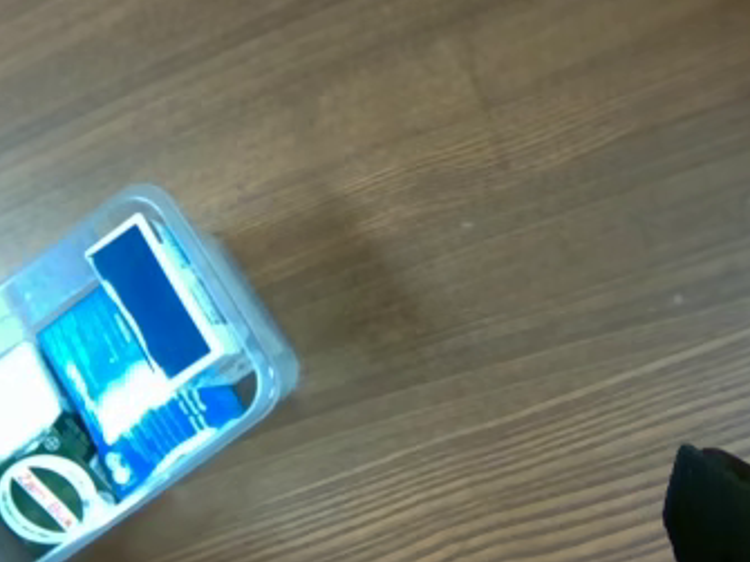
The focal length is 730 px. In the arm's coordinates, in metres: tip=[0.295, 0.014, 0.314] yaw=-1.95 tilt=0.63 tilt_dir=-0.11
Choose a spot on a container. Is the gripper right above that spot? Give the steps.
Container: pixel (113, 366)
Going straight down, the gripper lands at: (447, 370)
Offset right in the picture ≈ -0.185 m
Offset up in the picture ≈ 0.000 m
Picture right, in the arm's axes = (cos(yaw), sin(yaw)) = (cos(-1.95), sin(-1.95)) = (-0.370, -0.929)
Picture up, in the arm's axes = (-sin(yaw), cos(yaw)) = (0.929, -0.370)
Move = offset right · picture right + offset up · picture up = -0.185 · (-0.370, -0.929) + 0.000 · (0.929, -0.370) = (0.068, 0.172) m
Goal = tip + move = (0.295, 0.014) + (0.068, 0.172) = (0.363, 0.186) m
Length of the move = √(0.068² + 0.172²) = 0.185 m
Lined up (within 0.02 m)? 0.185 ≥ 0.02, so no
